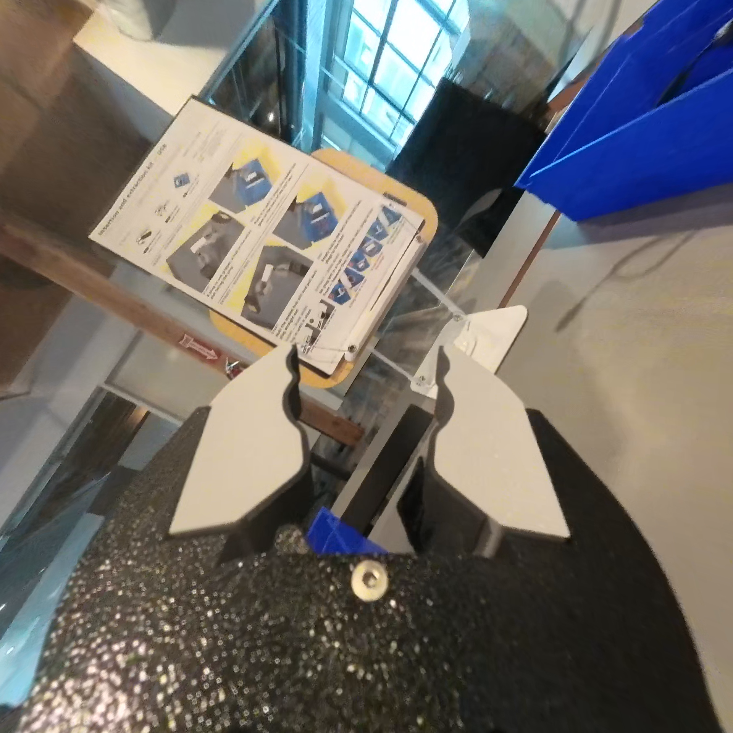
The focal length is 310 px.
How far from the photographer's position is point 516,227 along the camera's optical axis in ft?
1.960

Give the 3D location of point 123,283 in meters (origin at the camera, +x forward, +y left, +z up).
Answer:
(3.290, 2.599, 0.892)

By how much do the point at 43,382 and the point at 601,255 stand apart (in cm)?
463.4

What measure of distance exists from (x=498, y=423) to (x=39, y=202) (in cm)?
410.2

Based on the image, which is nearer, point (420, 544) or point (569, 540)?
point (569, 540)

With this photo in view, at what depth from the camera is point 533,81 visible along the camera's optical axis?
10.263ft

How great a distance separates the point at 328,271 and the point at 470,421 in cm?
41.4

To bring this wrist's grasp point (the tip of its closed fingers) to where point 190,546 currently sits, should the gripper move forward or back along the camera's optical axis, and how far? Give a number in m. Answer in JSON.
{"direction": "back", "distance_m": 0.086}

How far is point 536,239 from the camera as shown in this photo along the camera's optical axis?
0.501 meters

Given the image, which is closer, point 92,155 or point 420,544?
point 420,544

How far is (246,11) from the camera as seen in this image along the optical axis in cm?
223.5

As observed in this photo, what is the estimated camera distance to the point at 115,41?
206.1 cm

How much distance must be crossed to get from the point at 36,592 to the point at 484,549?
5.541 meters

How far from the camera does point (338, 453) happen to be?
9.814ft

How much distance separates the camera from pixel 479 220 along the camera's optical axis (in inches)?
37.15

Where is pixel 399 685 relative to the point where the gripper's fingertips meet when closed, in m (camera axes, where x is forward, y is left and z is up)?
(-0.104, -0.003, -0.050)

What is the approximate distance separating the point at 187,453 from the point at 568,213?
524 mm

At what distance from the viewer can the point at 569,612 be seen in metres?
0.047

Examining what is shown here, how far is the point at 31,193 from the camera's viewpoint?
2.546m

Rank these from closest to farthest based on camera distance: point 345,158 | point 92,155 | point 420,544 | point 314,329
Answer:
point 420,544 → point 314,329 → point 345,158 → point 92,155

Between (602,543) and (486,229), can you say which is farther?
(486,229)

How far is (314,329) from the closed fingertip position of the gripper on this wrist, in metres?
0.319

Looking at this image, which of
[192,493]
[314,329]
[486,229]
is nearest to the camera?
[192,493]

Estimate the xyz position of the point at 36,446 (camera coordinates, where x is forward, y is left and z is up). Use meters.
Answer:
(3.235, 3.472, -0.837)

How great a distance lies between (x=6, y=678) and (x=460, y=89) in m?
6.583

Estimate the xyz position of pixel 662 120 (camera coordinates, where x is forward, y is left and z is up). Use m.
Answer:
(0.244, -0.235, 0.195)

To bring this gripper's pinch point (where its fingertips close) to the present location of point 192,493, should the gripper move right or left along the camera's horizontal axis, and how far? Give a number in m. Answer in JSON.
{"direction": "left", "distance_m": 0.039}
